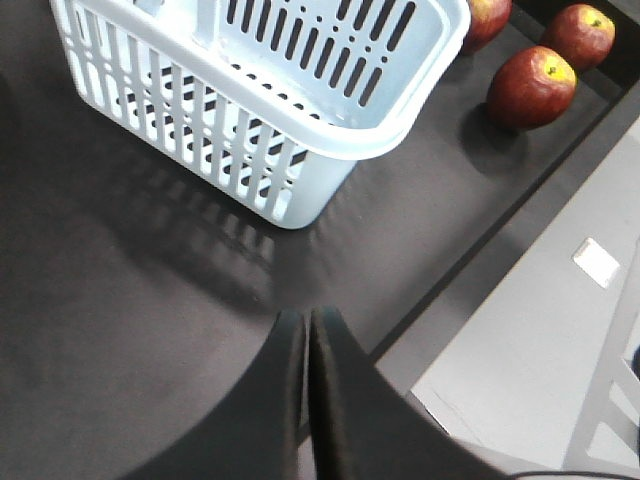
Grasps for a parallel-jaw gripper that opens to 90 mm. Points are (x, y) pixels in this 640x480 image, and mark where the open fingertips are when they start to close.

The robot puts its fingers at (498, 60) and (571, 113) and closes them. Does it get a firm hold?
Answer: Yes

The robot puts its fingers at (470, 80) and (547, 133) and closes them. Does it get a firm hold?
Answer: No

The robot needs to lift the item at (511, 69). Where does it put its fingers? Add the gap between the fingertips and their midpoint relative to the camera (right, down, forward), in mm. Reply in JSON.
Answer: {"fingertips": [[498, 60], [563, 120]], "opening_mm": 88, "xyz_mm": [220, -126, 494]}

